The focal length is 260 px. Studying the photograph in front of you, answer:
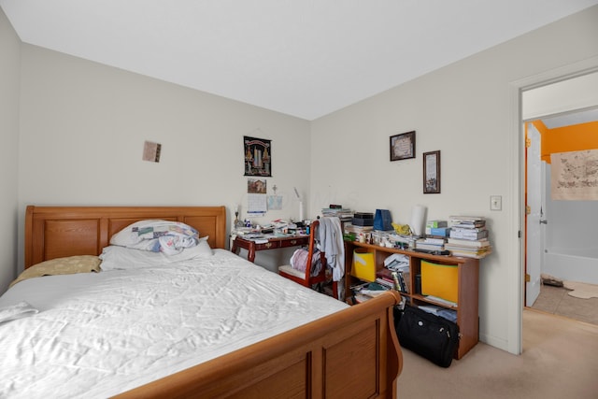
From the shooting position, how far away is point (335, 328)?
936mm

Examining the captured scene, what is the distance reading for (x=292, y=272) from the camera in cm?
271

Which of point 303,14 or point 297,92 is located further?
point 297,92

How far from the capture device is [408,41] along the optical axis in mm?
2061

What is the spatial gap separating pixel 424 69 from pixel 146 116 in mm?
2825

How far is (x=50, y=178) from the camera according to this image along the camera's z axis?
2.22 meters

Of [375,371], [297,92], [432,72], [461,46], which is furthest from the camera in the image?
[297,92]

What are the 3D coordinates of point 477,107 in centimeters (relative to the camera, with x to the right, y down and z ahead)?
(154, -79, 222)

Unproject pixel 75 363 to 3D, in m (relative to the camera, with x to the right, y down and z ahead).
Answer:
(-0.75, 0.55, 0.86)

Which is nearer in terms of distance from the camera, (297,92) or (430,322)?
(430,322)

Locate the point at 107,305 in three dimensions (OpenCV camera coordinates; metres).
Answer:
(-0.99, 0.55, 1.33)

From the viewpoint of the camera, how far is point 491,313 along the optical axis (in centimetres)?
215

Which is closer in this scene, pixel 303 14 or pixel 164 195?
pixel 303 14

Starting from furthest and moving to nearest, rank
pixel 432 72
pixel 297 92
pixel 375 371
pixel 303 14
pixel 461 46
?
pixel 297 92 → pixel 432 72 → pixel 461 46 → pixel 303 14 → pixel 375 371

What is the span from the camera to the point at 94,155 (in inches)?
94.5

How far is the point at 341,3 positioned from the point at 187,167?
217cm

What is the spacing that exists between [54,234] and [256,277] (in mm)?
1798

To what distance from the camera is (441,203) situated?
95.7 inches

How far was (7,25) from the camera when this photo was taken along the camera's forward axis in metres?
1.85

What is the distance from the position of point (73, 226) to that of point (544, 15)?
3.97 meters

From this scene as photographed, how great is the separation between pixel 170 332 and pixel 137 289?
66cm

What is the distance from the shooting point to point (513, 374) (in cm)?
179

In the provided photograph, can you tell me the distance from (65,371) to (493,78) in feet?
10.2
